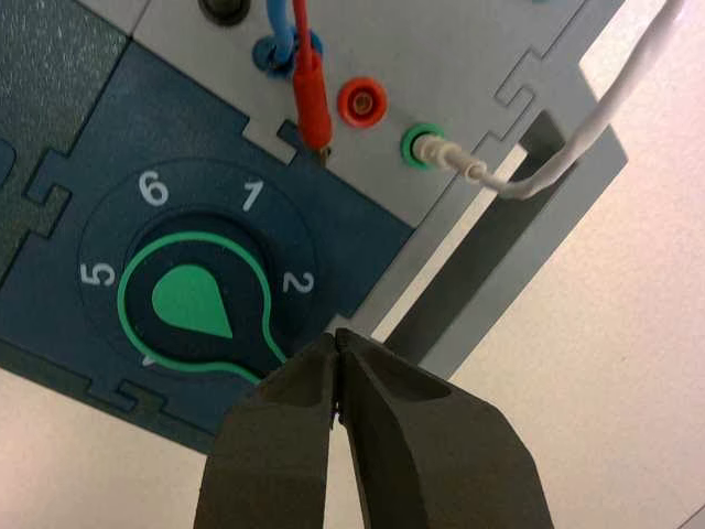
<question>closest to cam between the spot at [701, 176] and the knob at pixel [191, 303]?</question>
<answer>the knob at pixel [191, 303]</answer>
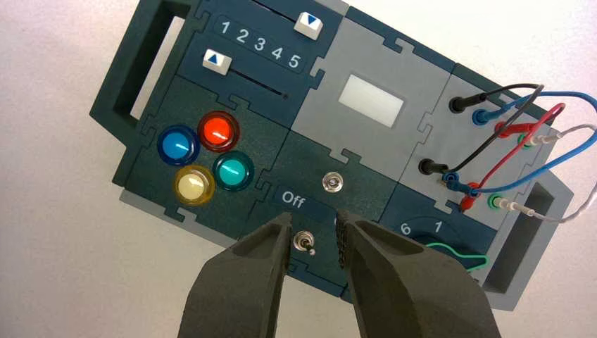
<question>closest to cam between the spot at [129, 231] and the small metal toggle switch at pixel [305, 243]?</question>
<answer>the small metal toggle switch at pixel [305, 243]</answer>
